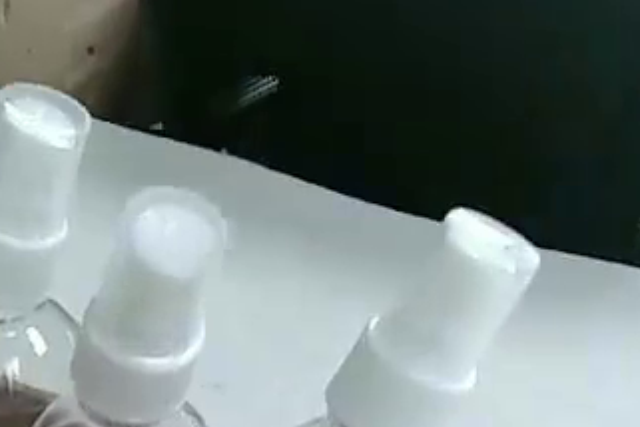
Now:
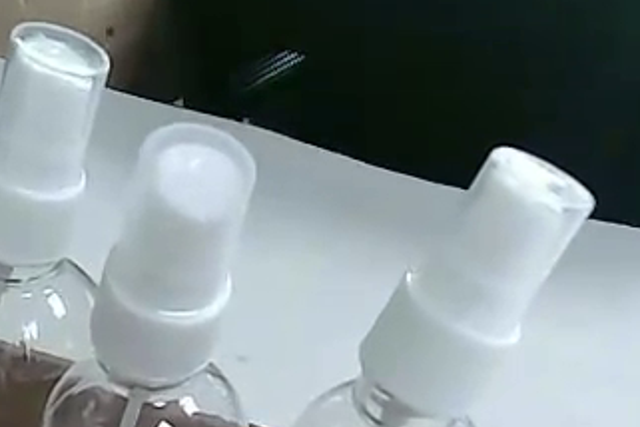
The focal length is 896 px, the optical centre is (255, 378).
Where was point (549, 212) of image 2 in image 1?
[501, 271]
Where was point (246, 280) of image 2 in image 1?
[223, 307]
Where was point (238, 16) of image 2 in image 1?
[217, 45]
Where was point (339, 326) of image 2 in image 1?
[314, 353]
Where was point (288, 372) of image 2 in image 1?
[263, 399]
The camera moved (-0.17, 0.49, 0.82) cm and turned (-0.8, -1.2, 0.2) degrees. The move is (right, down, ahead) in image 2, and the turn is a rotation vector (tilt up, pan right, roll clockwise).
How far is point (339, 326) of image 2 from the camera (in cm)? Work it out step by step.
Match in image 1: (314, 353)
Lens distortion: small
Without the rotation = (314, 353) rotated by (0.8, 1.2, -0.2) degrees = (333, 340)
Disparity in y = 340 - 326 = 14 px
Pixels from centre = 340 - 378 = -38 px
Depth = (focal length * move down - pixels from centre * move ahead) / disparity = (896 * 0.49 - (-38) * 0.82) / 14 = (439.04 - (-31.16)) / 14 = 470.2 / 14 = 33.6 cm
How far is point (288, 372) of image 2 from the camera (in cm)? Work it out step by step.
Match in image 1: (263, 399)
Lens distortion: small
Without the rotation = (263, 399) rotated by (0.8, 1.2, -0.2) degrees = (282, 386)
Disparity in y = 386 - 372 = 14 px
Pixels from centre = 386 - 378 = 8 px
Depth = (focal length * move down - pixels from centre * move ahead) / disparity = (896 * 0.49 - 8 * 0.82) / 14 = (439.04 - 6.56) / 14 = 432.48 / 14 = 30.9 cm
